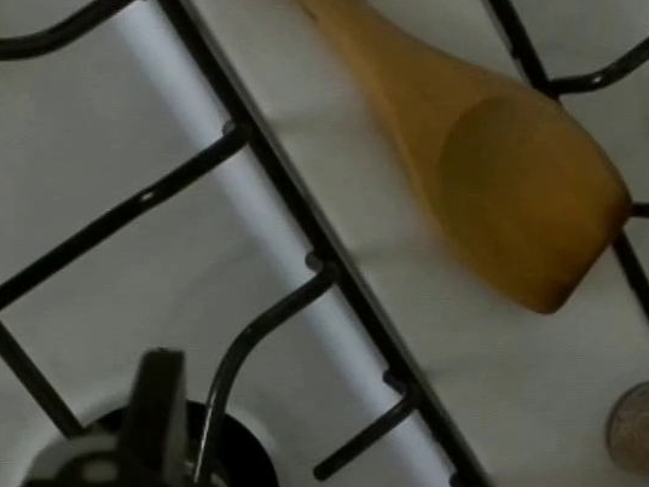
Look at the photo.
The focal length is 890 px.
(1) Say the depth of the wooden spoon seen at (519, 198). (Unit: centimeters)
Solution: 34.6 centimeters
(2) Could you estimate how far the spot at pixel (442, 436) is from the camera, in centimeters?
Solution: 36.3 centimeters
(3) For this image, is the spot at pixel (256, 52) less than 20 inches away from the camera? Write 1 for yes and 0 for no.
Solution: 1
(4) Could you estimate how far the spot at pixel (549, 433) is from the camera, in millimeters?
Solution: 379 millimeters
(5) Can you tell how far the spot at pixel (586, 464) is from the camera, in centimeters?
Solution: 38.7 centimeters
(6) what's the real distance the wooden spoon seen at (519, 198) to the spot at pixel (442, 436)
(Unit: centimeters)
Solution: 10.1 centimeters
